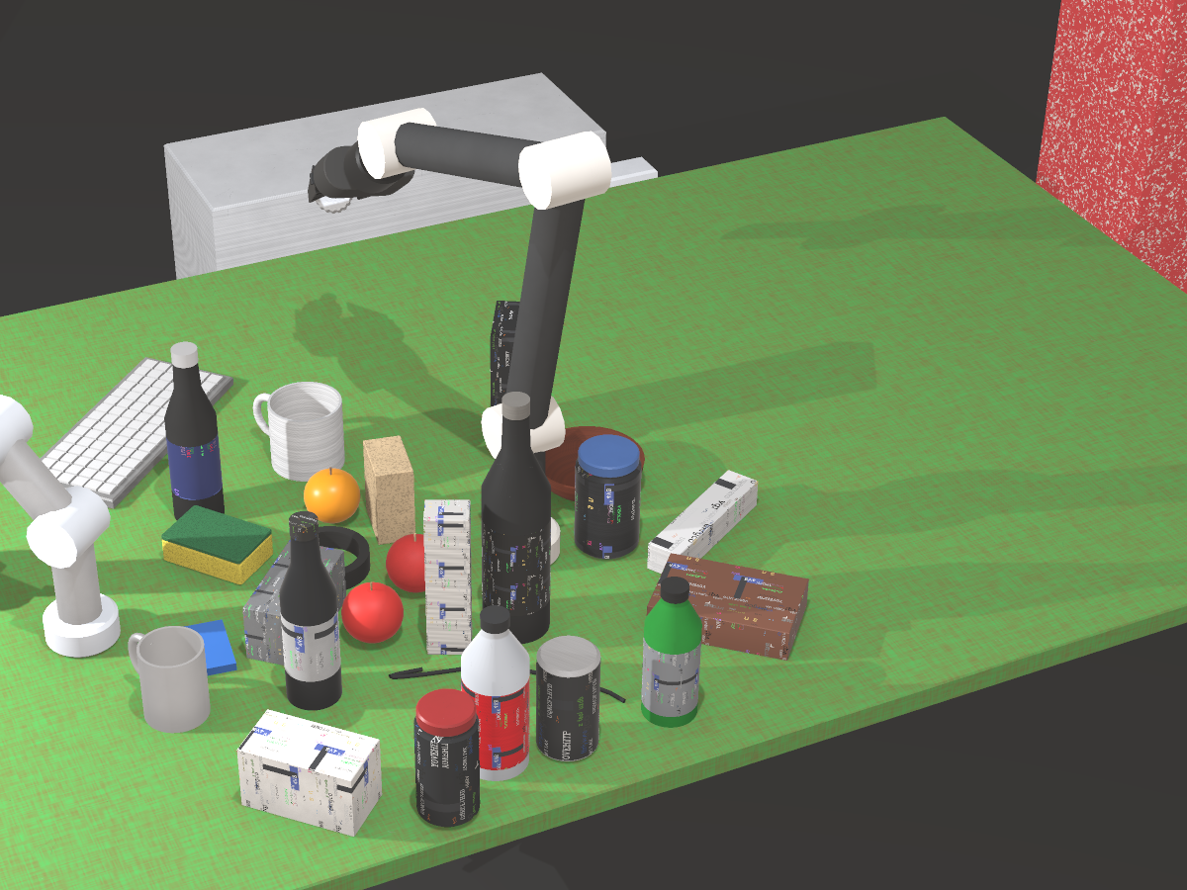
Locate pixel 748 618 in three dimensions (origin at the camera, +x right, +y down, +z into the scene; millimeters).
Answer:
(171, 192, 2556)

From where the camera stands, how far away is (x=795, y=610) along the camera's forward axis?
2.570 m

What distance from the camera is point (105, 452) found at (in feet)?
9.325

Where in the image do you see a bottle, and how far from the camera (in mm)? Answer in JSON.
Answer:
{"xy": [672, 658], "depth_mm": 2409}

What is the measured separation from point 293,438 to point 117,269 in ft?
7.367

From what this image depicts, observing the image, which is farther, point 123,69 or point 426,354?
point 123,69

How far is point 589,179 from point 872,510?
2.206 ft

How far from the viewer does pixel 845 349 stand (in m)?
3.107

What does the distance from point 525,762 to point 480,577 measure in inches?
13.10

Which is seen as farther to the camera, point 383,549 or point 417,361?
point 417,361

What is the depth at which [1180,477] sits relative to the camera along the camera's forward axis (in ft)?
9.416

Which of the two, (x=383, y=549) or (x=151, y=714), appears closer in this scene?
(x=151, y=714)

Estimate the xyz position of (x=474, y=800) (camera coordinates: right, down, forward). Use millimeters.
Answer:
(-120, 358, 2322)

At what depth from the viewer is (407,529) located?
2721 mm

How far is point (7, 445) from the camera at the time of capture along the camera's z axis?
2437mm

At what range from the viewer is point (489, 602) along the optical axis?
8.393 feet

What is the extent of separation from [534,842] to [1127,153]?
1861 millimetres

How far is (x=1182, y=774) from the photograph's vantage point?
143.73 inches
